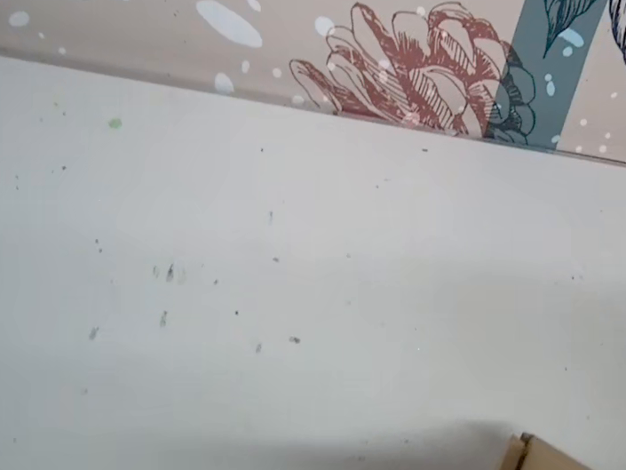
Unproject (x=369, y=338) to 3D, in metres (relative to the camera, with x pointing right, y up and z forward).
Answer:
(0.043, -0.066, 0.421)

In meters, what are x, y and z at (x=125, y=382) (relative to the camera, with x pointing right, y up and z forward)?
(-0.105, -0.080, 0.383)

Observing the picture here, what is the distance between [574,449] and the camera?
0.375m

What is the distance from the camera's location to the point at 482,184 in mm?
555

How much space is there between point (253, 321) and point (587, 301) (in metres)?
0.267

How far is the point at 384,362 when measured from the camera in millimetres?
408

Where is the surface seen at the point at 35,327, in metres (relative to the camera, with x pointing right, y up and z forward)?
(-0.161, -0.051, 0.403)

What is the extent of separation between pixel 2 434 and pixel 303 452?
15.7cm

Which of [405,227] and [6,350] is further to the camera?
[405,227]

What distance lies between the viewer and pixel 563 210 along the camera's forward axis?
54.5 centimetres

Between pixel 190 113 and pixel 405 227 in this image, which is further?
pixel 190 113

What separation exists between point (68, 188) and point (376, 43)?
0.304 meters

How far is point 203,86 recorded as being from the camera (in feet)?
2.098

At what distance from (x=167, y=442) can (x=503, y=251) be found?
0.293 metres

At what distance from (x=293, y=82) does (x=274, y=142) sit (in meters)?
0.101

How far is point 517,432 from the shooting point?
1.251 ft

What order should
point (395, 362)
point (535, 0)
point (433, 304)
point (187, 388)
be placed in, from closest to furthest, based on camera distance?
point (187, 388) < point (395, 362) < point (433, 304) < point (535, 0)

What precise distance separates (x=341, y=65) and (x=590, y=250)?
0.986 ft

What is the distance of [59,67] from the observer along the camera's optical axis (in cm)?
58.8

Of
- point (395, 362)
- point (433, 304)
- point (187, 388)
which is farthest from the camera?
point (433, 304)

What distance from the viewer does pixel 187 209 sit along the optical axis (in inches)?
19.15

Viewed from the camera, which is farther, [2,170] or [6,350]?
[2,170]

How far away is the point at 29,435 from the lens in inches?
14.05
